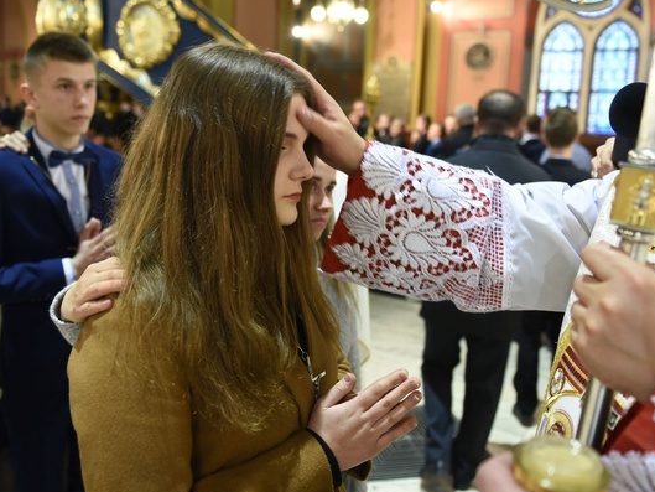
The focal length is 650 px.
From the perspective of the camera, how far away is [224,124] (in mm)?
1139

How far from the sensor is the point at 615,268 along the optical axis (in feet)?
2.30

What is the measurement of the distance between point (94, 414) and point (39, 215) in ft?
4.56

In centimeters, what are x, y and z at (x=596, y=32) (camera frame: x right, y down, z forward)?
(482, -383, 1165)

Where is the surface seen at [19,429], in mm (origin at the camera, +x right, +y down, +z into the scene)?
(-1041, 618, 2166)

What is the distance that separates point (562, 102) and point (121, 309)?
12.2 metres

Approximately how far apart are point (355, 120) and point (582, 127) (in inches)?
220

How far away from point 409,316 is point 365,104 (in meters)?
4.47

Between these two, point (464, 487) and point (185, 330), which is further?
point (464, 487)

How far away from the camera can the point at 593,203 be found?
1.34m

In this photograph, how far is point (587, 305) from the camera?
732 millimetres

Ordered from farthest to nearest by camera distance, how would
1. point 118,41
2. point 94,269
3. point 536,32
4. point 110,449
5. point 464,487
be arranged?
point 536,32
point 118,41
point 464,487
point 94,269
point 110,449

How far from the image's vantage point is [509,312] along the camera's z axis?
133 inches

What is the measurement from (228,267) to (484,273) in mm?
515

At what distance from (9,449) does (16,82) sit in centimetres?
1745

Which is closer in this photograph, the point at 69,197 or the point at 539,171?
the point at 69,197

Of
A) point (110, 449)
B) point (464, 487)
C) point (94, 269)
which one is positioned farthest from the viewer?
point (464, 487)

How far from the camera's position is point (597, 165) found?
2.02 meters

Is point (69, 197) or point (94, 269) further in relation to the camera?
point (69, 197)

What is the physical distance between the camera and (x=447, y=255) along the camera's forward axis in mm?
1312

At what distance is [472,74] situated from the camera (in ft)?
38.9

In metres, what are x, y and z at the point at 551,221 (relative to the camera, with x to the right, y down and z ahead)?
(0.45, -0.05, 1.31)

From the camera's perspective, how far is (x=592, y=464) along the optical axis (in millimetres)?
623
